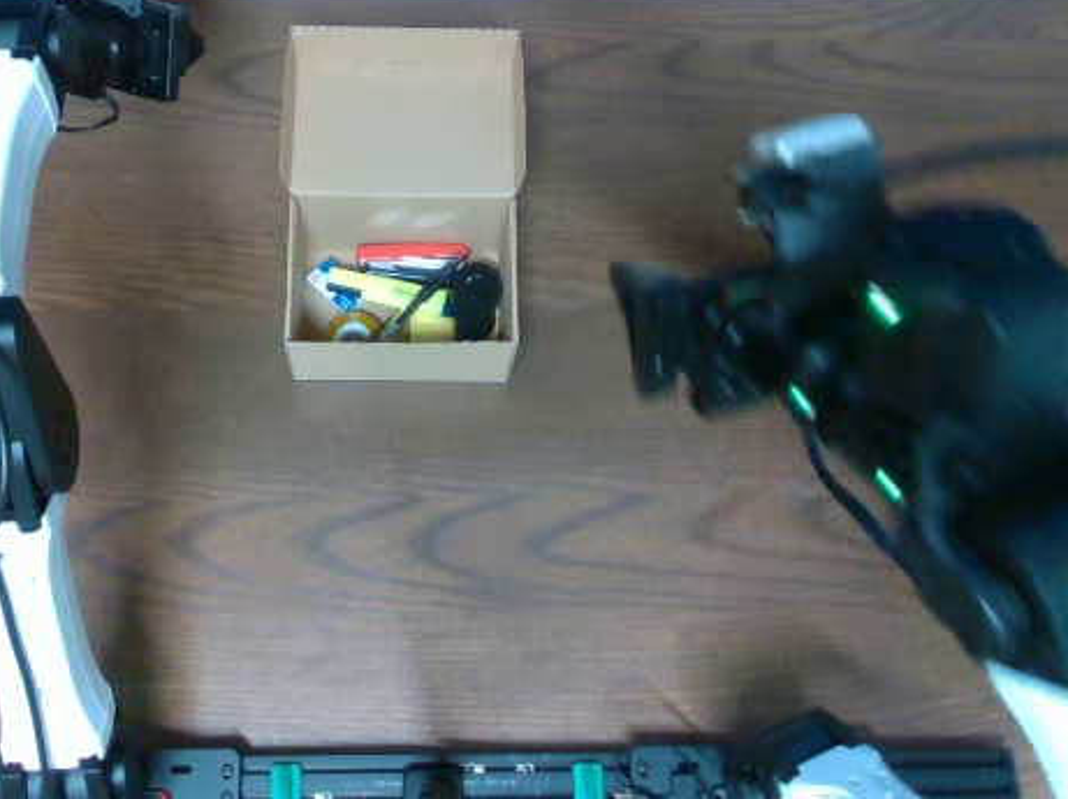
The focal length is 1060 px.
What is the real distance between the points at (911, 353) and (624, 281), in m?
0.19
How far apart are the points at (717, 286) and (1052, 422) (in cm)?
14.5
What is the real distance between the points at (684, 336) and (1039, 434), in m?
0.16
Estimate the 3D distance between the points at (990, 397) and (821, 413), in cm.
9.4
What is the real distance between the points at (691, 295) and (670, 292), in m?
0.01
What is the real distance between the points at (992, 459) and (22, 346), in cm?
42.6
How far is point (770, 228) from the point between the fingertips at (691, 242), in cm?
4.5
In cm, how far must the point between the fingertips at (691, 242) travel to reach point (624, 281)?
5.0
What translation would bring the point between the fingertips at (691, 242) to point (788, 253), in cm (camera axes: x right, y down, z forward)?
5.1, 0.7, -0.4
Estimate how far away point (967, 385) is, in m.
0.36
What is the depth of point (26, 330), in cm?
53.1
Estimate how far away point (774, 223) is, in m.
0.57
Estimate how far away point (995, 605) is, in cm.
35.2
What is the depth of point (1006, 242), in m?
0.36
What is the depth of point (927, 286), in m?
0.35
